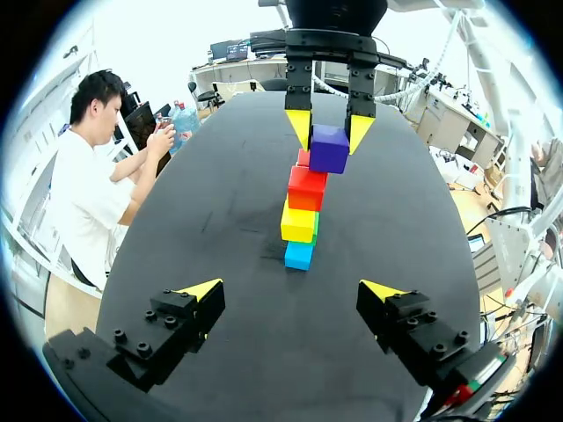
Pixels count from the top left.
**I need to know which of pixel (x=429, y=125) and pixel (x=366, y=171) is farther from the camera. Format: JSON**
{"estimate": "pixel (x=429, y=125)"}

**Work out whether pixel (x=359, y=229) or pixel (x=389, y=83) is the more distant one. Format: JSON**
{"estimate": "pixel (x=389, y=83)"}

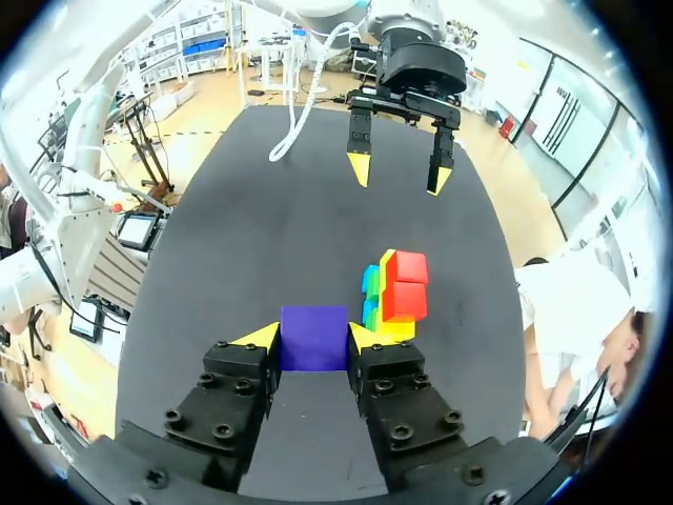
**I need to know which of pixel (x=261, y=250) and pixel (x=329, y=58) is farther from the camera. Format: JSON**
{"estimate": "pixel (x=329, y=58)"}

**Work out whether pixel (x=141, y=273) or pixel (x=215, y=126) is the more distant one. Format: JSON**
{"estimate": "pixel (x=215, y=126)"}

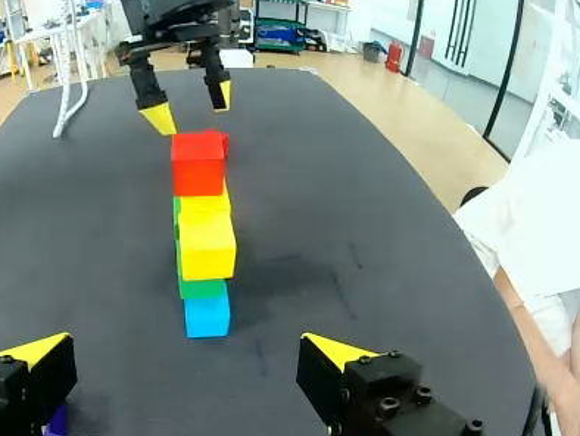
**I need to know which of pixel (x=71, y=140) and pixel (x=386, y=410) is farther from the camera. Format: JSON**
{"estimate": "pixel (x=71, y=140)"}

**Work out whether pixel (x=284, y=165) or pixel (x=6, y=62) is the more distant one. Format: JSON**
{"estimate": "pixel (x=6, y=62)"}

